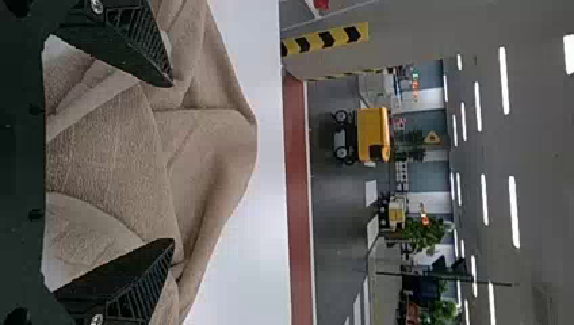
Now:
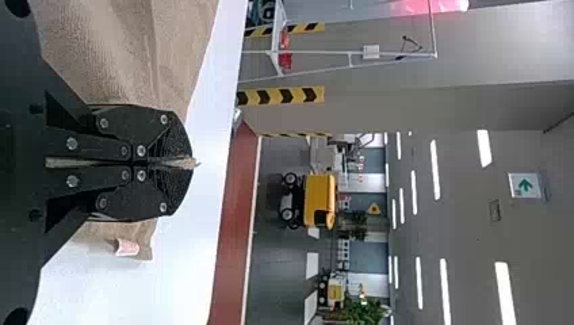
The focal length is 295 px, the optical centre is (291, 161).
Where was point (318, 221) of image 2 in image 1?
[374, 155]
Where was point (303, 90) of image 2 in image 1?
[345, 30]
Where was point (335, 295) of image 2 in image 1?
[396, 217]
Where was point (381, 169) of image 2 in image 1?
[438, 83]
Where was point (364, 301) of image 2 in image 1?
[426, 220]
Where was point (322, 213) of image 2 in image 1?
[377, 147]
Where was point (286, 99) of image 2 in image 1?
[327, 43]
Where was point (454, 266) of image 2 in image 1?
[523, 183]
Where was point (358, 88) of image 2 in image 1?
[407, 18]
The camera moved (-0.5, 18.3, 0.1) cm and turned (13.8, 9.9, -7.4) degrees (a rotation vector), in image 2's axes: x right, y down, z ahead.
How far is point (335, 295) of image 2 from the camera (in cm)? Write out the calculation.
Same point in image 1: (396, 217)
Lens distortion: small
With the camera's turn undone = (396, 217) rotated by (-13.8, -9.9, 7.4) degrees = (335, 302)
Shift in y = 302 − 295 = 7 px, too small to triangulate
Depth by eye ≈ 790.0 cm
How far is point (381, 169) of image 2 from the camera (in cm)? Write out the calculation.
Same point in image 1: (438, 83)
Lens distortion: small
With the camera's turn undone = (438, 83) rotated by (-13.8, -9.9, 7.4) degrees = (380, 173)
Shift in y = 173 − 169 = 4 px, too small to triangulate
Depth by eye ≈ 1462.5 cm
